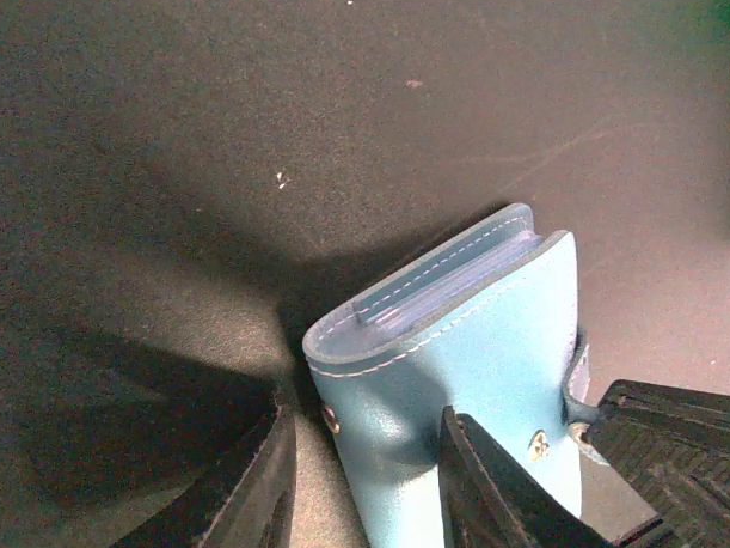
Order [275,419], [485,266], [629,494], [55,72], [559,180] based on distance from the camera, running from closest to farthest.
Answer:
[55,72] → [275,419] → [485,266] → [559,180] → [629,494]

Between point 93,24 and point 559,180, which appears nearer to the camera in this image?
point 93,24

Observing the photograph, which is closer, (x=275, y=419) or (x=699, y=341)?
(x=275, y=419)

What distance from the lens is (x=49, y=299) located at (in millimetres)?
67

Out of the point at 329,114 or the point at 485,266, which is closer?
the point at 329,114

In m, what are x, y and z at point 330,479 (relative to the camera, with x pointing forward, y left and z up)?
(0.108, 0.008, -0.047)

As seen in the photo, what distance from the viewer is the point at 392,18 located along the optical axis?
0.09 m

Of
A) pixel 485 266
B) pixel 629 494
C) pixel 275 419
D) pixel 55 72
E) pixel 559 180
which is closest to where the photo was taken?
pixel 55 72

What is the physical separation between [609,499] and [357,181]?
210 millimetres

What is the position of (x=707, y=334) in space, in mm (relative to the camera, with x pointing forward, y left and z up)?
(248, -183, -32)

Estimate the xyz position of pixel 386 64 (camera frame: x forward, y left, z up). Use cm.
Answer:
(9.2, -0.4, 4.1)

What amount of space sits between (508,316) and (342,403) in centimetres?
4.1

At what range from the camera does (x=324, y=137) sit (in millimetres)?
88

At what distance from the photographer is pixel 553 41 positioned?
0.395 ft

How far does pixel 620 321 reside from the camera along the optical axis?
18.1cm

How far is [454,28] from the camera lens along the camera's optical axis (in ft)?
0.33

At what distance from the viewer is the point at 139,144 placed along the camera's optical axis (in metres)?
0.07

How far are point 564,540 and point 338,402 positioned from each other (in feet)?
0.16

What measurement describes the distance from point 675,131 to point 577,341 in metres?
0.10

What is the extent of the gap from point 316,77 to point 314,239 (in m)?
0.03

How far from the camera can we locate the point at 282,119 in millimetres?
82

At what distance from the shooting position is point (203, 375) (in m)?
0.08
